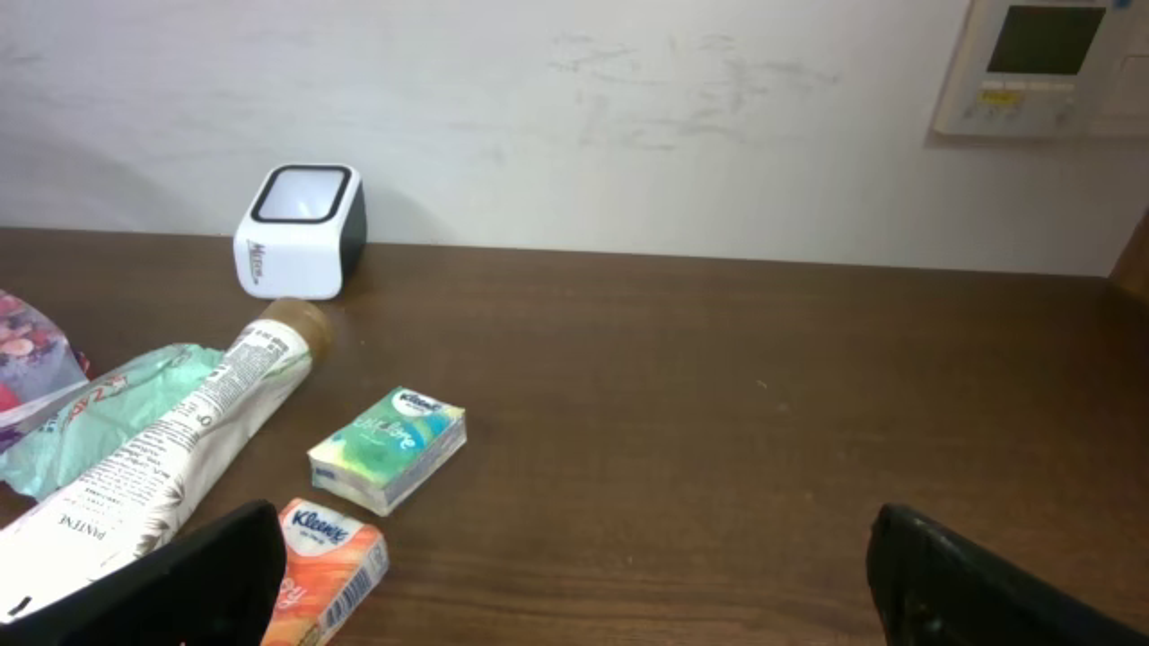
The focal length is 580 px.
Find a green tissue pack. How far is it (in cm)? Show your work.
Location: (372, 463)
Endpoints: (333, 492), (455, 405)
Size in the image = sqrt((455 - 333)^2 + (492 - 405)^2) = 150 px
True size: about 8.0 cm
Distance from the camera = focal length * true size / size in the image = 580 * 8.0 / 150 = 30.9 cm
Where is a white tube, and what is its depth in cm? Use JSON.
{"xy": [117, 512], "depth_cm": 26.5}
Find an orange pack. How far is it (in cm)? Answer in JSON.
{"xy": [336, 548], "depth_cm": 26.3}
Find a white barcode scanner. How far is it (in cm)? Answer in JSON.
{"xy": [300, 235], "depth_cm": 48.9}
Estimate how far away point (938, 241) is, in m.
0.616
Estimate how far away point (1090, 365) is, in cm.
46.9
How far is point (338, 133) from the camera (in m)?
0.579
